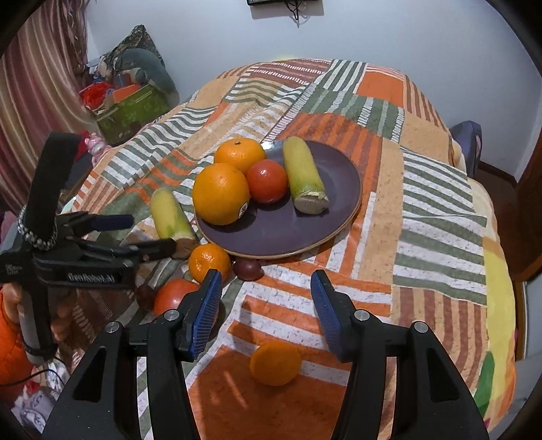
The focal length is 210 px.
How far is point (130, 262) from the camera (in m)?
0.114
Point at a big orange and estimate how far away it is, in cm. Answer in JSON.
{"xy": [221, 193], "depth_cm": 19.0}
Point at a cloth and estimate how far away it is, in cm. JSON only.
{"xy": [420, 253], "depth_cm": 16.6}
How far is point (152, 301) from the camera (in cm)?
16.2
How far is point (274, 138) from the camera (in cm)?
32.2
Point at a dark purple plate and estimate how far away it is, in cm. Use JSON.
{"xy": [270, 231], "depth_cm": 20.9}
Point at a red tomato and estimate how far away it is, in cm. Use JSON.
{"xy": [266, 176], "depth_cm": 20.7}
